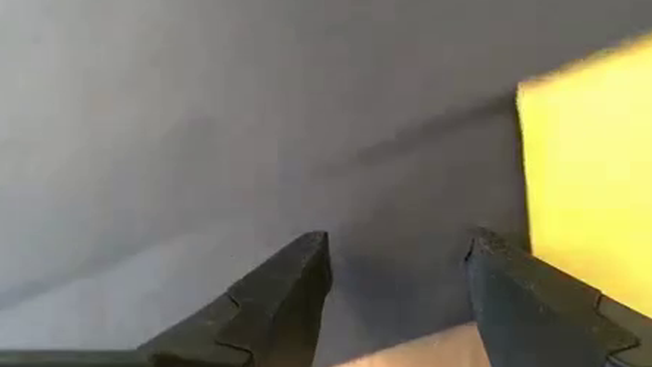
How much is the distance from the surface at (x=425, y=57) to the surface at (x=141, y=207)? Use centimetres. 8.0
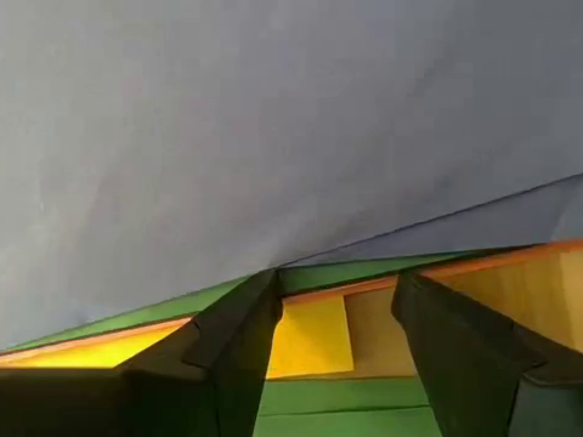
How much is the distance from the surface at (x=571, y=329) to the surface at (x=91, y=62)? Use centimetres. 15.9
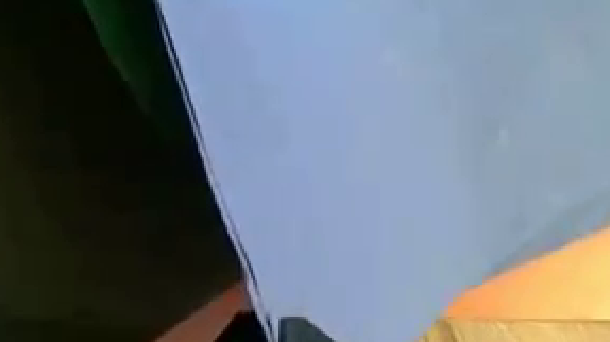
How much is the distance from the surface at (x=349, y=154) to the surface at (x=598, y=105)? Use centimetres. 11.7
